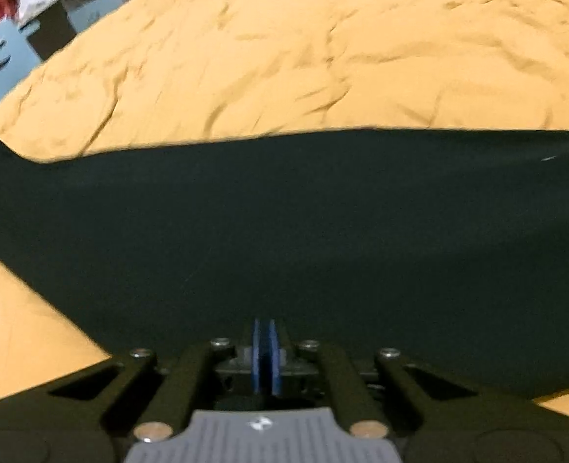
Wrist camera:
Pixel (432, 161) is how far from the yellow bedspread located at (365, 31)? Approximately 0.291 metres.
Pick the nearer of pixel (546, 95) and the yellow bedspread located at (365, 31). Pixel (546, 95) is closest.
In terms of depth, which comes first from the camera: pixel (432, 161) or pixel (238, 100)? pixel (432, 161)
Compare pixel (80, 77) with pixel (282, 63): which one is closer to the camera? Pixel (282, 63) is closest.
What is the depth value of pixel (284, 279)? Around 0.215 metres.
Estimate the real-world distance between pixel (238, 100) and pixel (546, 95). Close to 0.333 metres.
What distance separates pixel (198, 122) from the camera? I'd estimate 0.387 metres.
